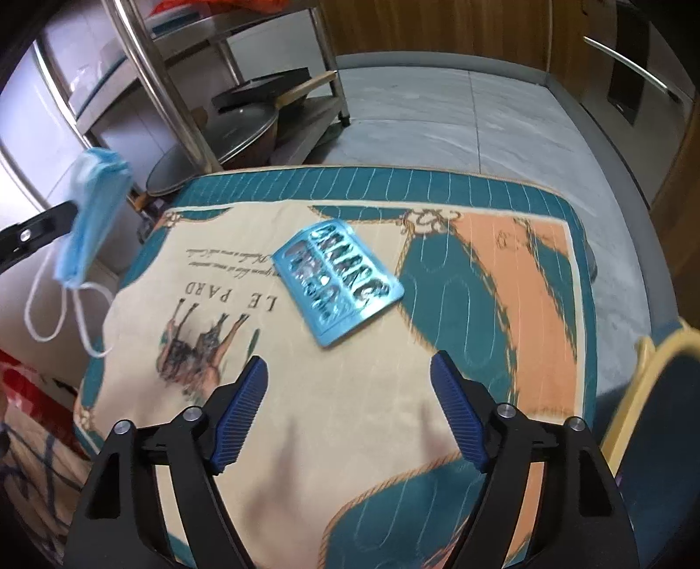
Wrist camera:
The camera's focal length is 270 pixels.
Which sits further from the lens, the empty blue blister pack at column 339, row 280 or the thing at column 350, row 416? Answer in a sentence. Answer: Looking at the thing at column 350, row 416 and the empty blue blister pack at column 339, row 280, the one further back is the empty blue blister pack.
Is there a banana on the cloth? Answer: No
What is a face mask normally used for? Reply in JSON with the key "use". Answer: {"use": "covering the nose and mouth to filter breath"}
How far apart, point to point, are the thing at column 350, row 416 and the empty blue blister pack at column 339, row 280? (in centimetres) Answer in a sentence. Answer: Going straight from the thing at column 350, row 416 to the empty blue blister pack at column 339, row 280 covers 9.2 centimeters.
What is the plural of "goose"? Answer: Geese
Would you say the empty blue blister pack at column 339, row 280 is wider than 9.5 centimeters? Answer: No.
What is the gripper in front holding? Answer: Nothing
